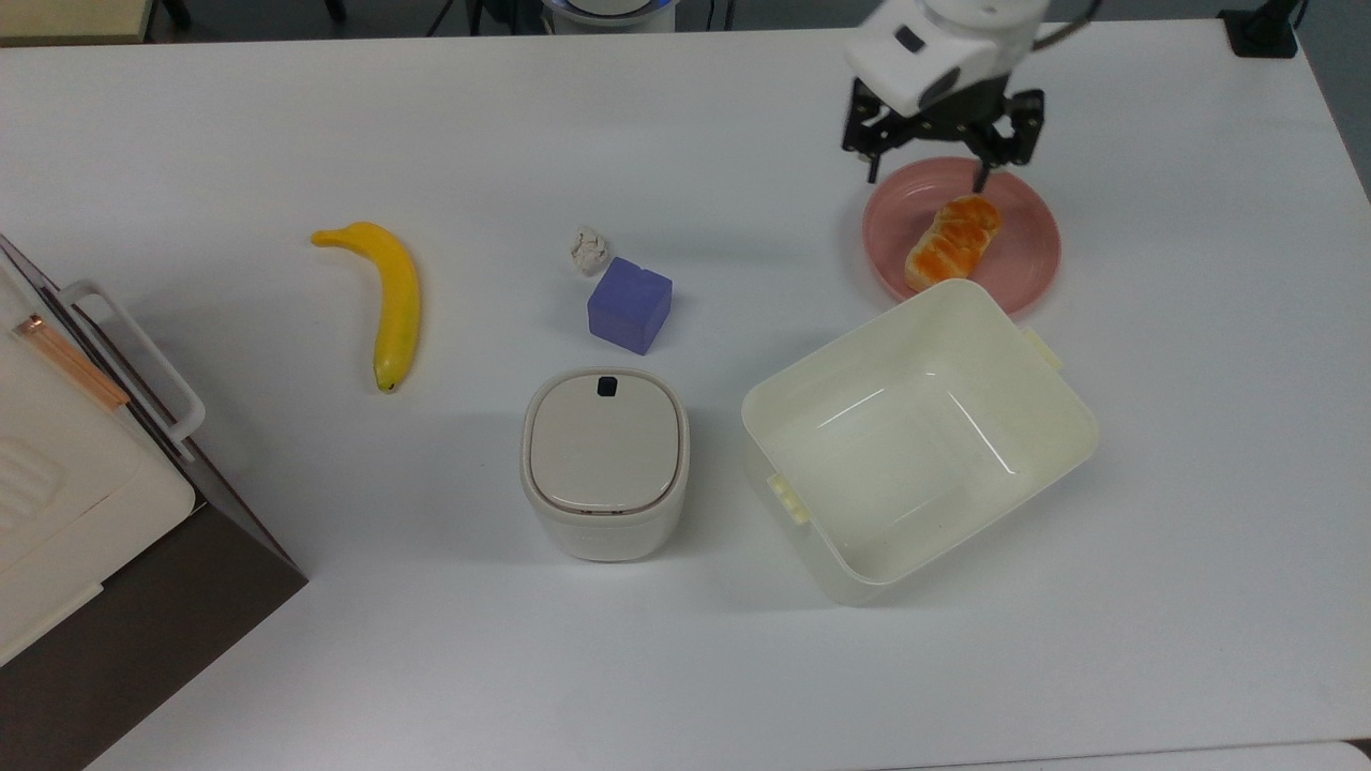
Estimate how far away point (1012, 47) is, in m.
0.612
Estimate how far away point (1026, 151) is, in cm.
73.7
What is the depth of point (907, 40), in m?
0.608
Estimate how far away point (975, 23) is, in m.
0.589
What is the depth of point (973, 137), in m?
0.724
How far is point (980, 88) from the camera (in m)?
0.652
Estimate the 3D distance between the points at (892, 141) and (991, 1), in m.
0.175
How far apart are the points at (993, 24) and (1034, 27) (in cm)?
3.9
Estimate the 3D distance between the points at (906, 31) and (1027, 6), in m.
0.073
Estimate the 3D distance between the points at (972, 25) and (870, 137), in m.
0.178
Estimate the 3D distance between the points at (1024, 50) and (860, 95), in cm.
12.9
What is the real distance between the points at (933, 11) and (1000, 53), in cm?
5.3
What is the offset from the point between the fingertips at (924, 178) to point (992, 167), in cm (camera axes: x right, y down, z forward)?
4.2, 0.1, -4.5
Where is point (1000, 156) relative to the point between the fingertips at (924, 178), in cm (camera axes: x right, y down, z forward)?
4.7, -0.6, -5.2
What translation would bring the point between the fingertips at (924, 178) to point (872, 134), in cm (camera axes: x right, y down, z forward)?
-5.2, -2.7, -4.0
